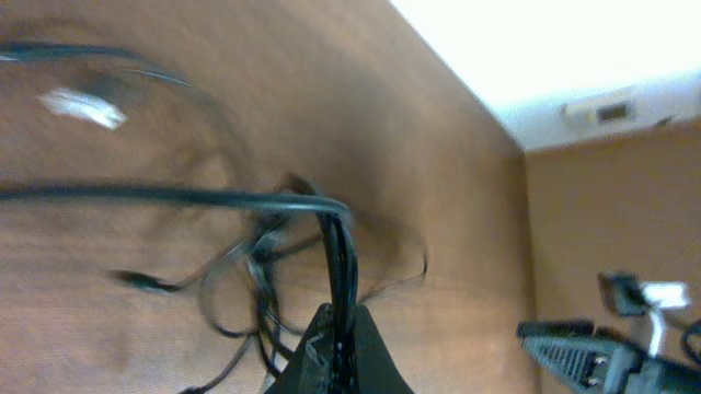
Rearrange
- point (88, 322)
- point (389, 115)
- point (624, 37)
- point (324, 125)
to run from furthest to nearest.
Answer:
point (624, 37), point (389, 115), point (324, 125), point (88, 322)

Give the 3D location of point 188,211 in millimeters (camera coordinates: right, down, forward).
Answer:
(-114, 10, 250)

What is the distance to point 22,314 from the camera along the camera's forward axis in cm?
17.8

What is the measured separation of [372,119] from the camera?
44.3 cm

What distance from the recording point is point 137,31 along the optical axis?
9.36 inches

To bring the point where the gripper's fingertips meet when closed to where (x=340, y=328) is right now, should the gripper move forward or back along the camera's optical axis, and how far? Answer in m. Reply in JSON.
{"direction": "back", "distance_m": 0.018}

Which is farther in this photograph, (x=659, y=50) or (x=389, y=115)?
(x=659, y=50)

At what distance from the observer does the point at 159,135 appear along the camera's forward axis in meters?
0.241

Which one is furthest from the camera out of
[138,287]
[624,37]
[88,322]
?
[624,37]

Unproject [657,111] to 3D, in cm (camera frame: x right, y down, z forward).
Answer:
(68.2, -19.3, 78.3)

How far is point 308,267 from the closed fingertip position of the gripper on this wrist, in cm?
24.0

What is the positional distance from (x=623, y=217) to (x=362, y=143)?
80.0cm

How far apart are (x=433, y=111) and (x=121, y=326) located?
0.508 m

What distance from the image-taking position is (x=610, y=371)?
1.060 ft

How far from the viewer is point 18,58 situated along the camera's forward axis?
0.189m

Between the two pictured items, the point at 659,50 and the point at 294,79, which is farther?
the point at 659,50

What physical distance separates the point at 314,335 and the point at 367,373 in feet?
0.058

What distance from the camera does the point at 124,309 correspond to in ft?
0.697

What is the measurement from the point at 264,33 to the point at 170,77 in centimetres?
10.9

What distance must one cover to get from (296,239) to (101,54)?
0.640ft

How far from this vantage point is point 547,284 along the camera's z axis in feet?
3.076

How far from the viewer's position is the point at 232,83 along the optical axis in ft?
0.956

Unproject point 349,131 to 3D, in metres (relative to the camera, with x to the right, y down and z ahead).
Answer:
(-0.001, -0.074, 0.402)

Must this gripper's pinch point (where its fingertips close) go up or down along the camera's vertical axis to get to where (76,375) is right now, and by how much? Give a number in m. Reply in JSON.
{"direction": "down", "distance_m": 0.063}

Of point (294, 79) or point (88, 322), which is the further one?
point (294, 79)

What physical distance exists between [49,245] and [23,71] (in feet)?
0.312

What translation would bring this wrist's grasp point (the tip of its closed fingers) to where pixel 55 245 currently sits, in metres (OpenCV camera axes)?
(-0.160, -0.008, 0.096)
